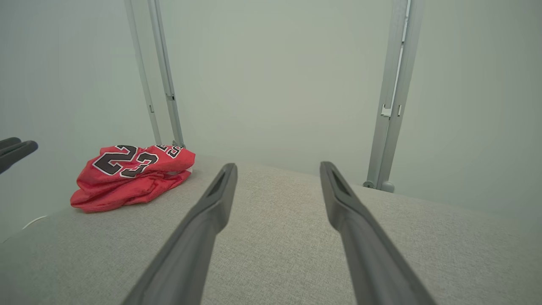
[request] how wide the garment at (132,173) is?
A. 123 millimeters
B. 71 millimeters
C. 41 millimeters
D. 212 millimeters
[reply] A.
